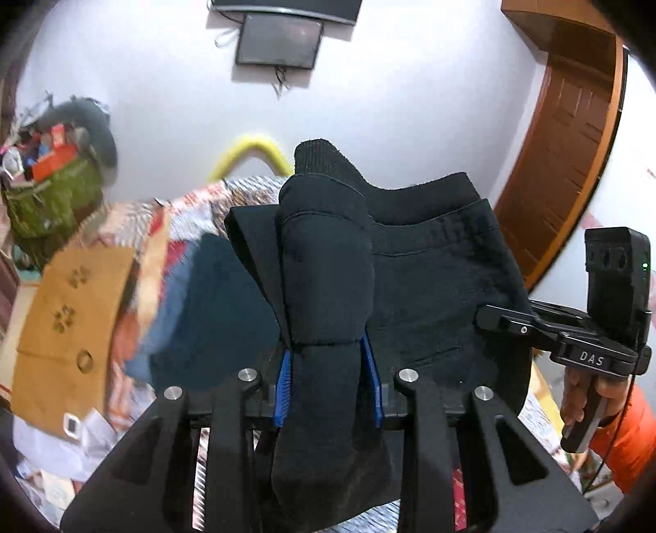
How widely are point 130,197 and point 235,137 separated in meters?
0.762

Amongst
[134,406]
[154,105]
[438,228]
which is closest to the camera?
[438,228]

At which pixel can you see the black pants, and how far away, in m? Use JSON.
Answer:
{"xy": [431, 287], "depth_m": 0.162}

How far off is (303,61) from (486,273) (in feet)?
4.176

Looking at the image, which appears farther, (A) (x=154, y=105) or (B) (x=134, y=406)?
(A) (x=154, y=105)

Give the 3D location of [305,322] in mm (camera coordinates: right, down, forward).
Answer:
(-9, 22, 95)

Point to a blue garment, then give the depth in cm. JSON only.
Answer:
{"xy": [213, 295], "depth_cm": 41.6}

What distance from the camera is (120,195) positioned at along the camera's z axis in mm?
1114

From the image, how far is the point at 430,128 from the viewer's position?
143.3 cm

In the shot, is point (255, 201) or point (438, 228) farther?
point (255, 201)

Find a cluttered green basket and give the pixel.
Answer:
(53, 197)

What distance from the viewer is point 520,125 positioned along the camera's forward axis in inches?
60.11

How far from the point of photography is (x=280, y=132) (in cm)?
123.7

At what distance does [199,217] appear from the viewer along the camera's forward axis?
22.13 inches

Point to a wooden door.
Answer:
(570, 156)

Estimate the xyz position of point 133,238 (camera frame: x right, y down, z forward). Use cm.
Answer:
(-58.0, -7.7, 58.1)

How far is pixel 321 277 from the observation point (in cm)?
9.8

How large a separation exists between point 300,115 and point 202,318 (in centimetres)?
121.6

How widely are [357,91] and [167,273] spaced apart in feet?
4.328

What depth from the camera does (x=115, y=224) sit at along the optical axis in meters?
0.602

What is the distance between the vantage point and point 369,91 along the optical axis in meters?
1.182

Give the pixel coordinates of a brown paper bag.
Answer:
(69, 320)
